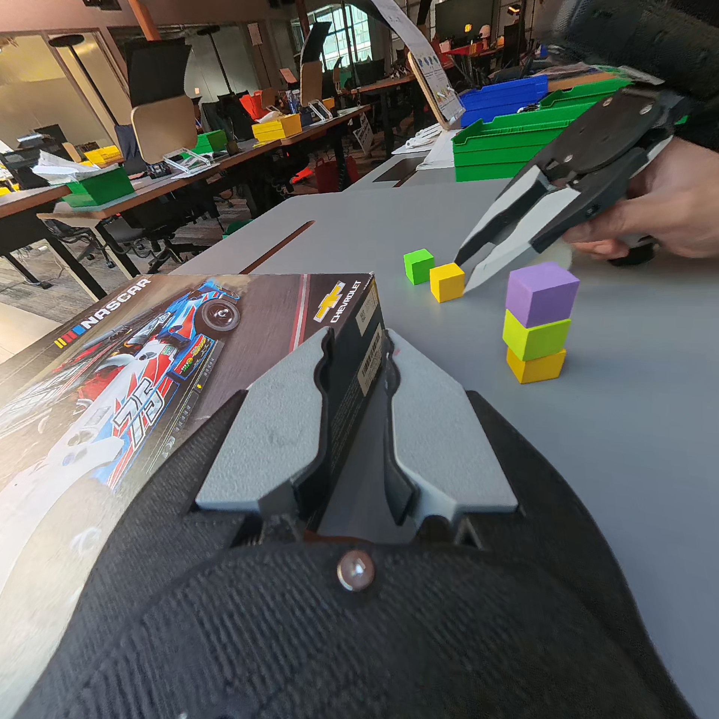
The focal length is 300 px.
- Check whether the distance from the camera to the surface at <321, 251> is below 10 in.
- nope
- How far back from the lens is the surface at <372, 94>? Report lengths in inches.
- approx. 149.7 in
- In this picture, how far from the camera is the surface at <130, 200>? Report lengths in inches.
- approx. 51.9 in
